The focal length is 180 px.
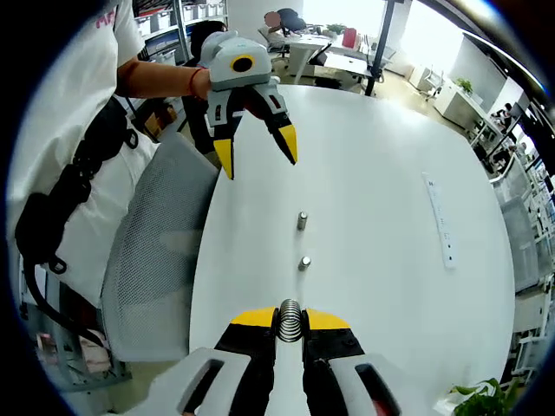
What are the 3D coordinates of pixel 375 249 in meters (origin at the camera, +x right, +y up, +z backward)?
(0.183, -0.057, -0.341)

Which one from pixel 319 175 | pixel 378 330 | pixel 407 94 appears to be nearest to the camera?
pixel 378 330

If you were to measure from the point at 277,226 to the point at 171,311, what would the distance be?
10.66 inches

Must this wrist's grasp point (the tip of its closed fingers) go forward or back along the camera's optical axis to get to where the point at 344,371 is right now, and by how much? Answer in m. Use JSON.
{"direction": "back", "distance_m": 0.079}

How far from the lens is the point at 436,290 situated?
0.972 feet

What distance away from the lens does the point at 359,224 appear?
362mm

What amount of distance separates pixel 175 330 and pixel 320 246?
32.7 cm

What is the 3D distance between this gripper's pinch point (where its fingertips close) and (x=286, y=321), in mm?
28

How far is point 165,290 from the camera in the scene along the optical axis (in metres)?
0.27

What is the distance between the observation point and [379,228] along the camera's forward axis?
0.36m

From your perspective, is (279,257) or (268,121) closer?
(268,121)

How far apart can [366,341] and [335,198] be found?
0.30m

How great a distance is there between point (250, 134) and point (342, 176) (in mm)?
279

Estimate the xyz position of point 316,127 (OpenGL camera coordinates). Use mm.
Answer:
(94, 276, -488)

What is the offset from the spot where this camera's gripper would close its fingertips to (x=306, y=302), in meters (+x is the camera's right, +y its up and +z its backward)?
(0.034, -0.083, -0.175)

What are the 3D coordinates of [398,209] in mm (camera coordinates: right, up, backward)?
(271, 28, -380)

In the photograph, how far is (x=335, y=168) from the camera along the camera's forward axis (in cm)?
42.2

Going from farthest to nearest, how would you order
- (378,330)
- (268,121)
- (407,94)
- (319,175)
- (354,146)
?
(407,94) > (354,146) > (319,175) > (378,330) > (268,121)

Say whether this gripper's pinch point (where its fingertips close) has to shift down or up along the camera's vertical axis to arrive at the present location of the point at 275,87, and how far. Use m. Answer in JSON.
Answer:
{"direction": "up", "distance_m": 0.240}

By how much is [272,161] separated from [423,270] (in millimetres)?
441

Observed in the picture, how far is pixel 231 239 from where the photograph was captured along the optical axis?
0.35 meters

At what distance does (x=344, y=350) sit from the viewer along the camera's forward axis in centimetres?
6.2

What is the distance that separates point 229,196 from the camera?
1.266 feet

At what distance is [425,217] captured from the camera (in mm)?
373

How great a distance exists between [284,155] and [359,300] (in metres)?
0.37

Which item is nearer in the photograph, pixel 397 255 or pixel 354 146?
pixel 397 255
